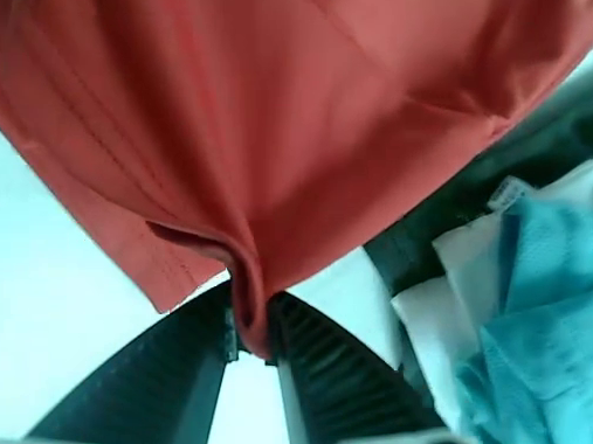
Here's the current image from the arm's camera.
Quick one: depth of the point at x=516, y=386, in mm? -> 142 mm
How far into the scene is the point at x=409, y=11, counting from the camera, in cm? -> 16.1 cm
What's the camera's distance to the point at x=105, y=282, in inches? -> 6.9 in
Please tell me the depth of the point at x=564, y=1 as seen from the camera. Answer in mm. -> 160 mm
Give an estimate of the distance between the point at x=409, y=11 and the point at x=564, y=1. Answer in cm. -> 4.6 cm
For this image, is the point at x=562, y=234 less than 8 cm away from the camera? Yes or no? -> no
